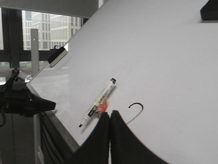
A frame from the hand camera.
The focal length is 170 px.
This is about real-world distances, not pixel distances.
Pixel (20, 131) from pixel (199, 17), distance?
40.0 in.
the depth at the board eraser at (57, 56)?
33.7 in.
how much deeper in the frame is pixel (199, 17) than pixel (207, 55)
3.2 in.
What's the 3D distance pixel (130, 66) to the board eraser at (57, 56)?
20.9 in.
